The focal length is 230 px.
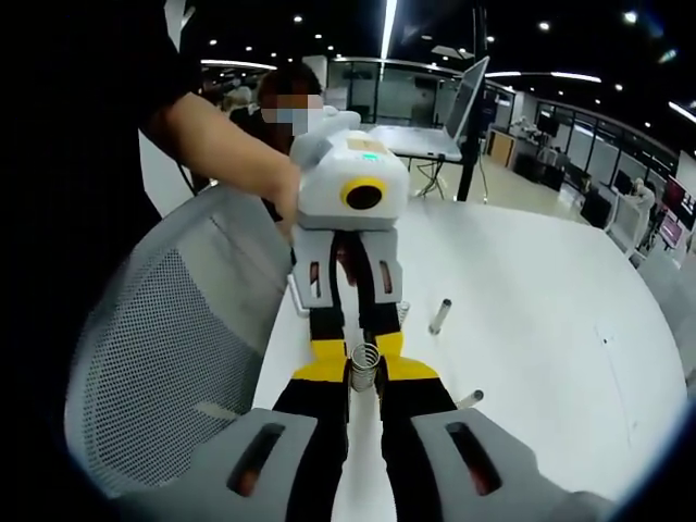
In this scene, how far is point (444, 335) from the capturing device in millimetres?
276

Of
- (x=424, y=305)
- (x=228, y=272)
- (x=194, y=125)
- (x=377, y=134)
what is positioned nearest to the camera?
(x=194, y=125)

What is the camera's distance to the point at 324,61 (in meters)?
4.067

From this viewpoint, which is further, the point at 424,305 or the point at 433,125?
the point at 433,125

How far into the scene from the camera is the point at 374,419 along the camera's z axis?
0.194 m

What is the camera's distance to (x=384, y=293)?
0.541 ft

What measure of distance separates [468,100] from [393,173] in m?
0.420

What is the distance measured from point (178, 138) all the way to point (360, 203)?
253 millimetres

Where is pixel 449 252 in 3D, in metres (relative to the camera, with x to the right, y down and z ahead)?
(0.177, -0.008, 0.417)

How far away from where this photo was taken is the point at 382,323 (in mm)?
155

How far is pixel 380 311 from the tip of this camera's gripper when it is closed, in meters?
0.042

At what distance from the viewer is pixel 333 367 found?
9.8cm

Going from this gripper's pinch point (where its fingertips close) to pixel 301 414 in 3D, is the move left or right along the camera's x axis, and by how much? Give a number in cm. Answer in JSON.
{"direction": "left", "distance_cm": 2.2}

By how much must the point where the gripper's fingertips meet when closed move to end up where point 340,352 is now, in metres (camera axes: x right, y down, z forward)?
(-0.014, 0.000, 0.014)

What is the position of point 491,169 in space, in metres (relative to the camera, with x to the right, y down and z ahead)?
(2.736, -1.797, 3.897)

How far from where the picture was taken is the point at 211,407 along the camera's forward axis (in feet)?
0.571

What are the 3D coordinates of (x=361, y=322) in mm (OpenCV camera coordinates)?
(4, 48, 165)

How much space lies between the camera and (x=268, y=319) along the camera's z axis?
0.308 metres

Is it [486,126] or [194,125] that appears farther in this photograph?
[486,126]

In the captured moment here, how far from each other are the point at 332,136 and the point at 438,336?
10.25 inches

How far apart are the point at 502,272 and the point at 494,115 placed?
6.027m

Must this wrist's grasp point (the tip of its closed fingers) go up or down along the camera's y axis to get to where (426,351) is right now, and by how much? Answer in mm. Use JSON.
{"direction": "down", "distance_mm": 55}

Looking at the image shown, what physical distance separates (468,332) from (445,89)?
19.084 ft

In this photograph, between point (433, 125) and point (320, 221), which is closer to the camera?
point (320, 221)

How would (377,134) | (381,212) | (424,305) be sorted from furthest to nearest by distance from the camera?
(377,134), (424,305), (381,212)

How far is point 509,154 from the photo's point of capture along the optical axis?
3856 mm

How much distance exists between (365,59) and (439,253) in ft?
18.997
